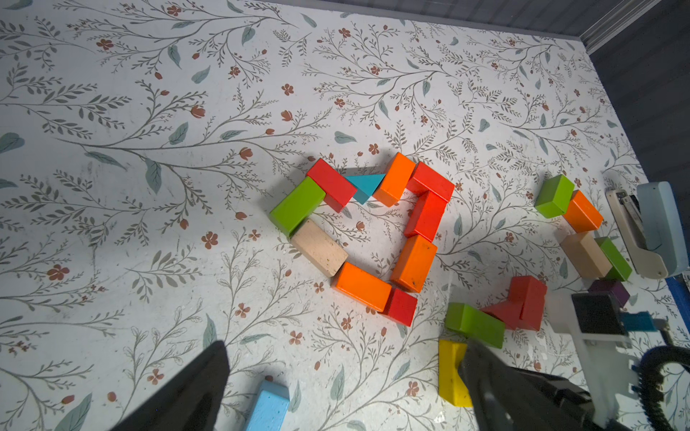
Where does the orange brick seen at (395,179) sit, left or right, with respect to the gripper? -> Right.
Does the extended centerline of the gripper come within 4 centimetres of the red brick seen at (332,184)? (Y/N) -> Y.
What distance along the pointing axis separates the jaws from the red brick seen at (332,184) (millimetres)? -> 207 millimetres.
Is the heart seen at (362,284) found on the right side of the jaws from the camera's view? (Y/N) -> Y.
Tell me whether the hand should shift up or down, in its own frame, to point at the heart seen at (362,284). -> Down.
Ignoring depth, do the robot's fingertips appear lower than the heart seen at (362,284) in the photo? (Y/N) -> Y.
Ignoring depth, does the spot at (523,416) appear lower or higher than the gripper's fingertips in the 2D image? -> Lower.
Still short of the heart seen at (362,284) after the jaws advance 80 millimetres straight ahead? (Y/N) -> Y.
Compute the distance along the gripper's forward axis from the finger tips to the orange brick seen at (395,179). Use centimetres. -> 23.4 centimetres.
